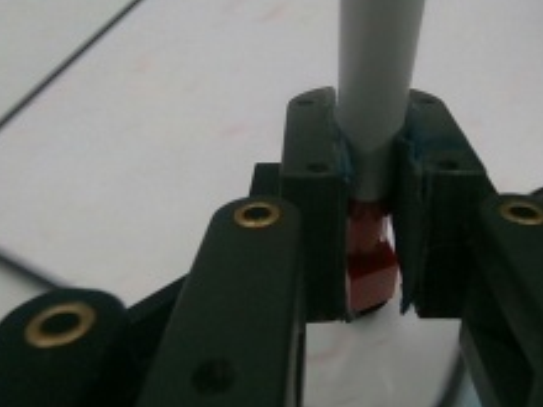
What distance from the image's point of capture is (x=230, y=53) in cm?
18.6

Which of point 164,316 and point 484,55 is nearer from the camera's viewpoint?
point 164,316

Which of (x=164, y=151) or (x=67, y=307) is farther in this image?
(x=164, y=151)

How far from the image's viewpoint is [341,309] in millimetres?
87

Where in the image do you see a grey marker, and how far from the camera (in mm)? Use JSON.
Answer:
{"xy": [381, 23], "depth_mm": 77}

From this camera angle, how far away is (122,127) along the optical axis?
17.4 centimetres

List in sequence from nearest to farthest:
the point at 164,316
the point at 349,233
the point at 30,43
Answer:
the point at 164,316 < the point at 349,233 < the point at 30,43

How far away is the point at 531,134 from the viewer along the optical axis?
0.145m

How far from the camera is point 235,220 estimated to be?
7.5 cm

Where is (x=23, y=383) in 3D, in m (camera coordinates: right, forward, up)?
(-0.024, 0.056, -0.017)

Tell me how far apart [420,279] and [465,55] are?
4.30 inches

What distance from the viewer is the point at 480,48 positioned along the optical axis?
0.168 meters

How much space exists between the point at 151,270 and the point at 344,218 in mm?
75

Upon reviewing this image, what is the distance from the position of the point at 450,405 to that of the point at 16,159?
0.469ft

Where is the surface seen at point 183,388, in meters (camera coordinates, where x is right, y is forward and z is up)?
(-0.008, 0.051, -0.017)

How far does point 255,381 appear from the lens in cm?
5.0

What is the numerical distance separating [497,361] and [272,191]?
4.3 cm

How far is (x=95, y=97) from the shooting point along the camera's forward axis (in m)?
0.184
